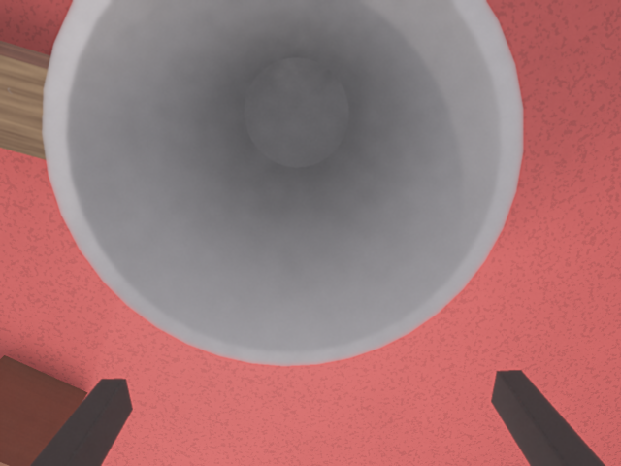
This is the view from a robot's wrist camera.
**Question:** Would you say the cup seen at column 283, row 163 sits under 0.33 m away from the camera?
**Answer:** yes

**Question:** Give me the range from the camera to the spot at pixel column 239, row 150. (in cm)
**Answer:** Close to 12.9 cm.

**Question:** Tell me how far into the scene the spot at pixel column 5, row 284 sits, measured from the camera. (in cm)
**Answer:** It's roughly 17.5 cm from the lens.

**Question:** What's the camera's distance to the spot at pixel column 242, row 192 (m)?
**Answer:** I'd say 0.112 m.

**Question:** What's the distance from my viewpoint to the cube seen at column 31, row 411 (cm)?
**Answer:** I'd estimate 17.9 cm.

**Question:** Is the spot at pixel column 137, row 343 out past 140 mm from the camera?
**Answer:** yes

